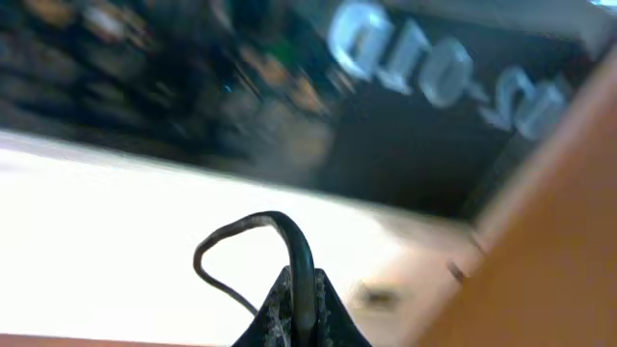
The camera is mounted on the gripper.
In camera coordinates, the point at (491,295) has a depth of 627 millimetres.
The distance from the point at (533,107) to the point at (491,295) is 373 millimetres.
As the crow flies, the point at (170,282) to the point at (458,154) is 571 millimetres.
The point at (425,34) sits 446 millimetres from the camera.
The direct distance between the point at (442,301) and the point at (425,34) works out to 569 millimetres.
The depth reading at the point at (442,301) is 703 millimetres.
